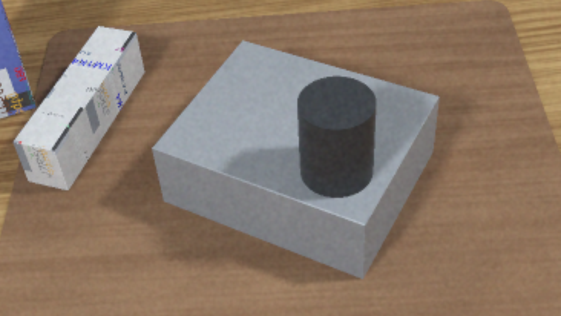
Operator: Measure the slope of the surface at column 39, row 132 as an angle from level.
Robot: 0 deg.
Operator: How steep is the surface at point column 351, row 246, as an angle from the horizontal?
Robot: 90 deg.
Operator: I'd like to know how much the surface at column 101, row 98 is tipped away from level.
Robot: 89 deg.
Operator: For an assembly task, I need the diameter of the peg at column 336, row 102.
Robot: 3.0 centimetres.
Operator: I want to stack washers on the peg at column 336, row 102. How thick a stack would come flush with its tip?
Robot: 3.9 centimetres.
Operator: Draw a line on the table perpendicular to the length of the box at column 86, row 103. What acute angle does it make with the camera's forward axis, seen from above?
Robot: 72 deg.
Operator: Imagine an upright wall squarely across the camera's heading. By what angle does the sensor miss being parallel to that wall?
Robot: 46 deg.
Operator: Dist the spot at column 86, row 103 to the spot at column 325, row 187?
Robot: 13.3 centimetres.
